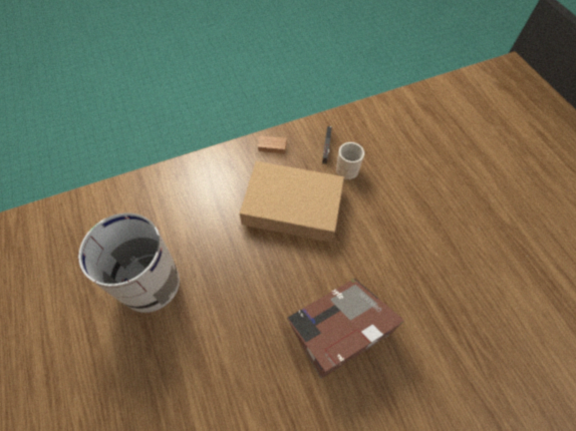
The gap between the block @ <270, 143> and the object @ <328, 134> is 7 cm.
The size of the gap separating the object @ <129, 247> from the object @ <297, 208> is 11 cm.
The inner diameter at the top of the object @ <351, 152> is 4 cm.
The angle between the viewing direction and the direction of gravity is 28 degrees.
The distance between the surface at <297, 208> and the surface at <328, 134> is 17 cm.
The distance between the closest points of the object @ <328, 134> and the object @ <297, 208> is 4 cm.
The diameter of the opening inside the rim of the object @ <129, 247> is 9 cm.
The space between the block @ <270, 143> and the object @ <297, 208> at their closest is 5 cm.
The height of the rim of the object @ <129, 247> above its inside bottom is 12 cm.
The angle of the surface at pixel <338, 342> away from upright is 53 degrees.
